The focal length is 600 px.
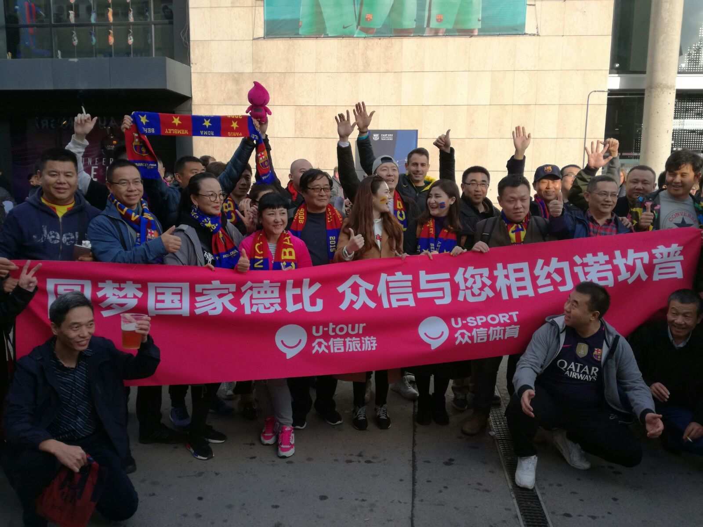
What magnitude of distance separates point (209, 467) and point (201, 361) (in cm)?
68

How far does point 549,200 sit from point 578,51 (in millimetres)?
8472

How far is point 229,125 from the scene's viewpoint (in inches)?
196

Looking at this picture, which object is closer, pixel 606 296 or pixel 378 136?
pixel 606 296

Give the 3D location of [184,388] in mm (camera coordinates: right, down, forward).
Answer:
(-1226, 914, 4410)

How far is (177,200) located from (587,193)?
3154 mm

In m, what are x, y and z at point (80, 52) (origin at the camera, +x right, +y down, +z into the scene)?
(-6.33, -4.94, 14.05)

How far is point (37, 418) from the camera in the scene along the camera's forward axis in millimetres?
3129

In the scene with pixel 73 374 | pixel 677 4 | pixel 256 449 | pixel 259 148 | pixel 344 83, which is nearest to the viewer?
pixel 73 374

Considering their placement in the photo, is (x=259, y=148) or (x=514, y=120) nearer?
(x=259, y=148)

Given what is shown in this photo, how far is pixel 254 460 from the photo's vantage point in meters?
3.99

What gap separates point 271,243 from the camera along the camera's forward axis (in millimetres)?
4141

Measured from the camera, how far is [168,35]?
13.8 metres

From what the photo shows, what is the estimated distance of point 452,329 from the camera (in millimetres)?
4176

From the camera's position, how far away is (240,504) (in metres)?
3.46

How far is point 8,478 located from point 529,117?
11.8m

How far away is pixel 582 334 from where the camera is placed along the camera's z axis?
12.5 feet

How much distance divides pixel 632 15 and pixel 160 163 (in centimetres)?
1229

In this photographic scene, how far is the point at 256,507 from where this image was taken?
11.2 ft

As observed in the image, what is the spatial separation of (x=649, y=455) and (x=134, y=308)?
11.8 feet

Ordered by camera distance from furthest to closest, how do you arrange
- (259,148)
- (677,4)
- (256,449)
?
1. (677,4)
2. (259,148)
3. (256,449)

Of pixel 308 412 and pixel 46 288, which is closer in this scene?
pixel 46 288

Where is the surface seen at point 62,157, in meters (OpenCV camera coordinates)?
(-1.82, -0.67, 3.79)
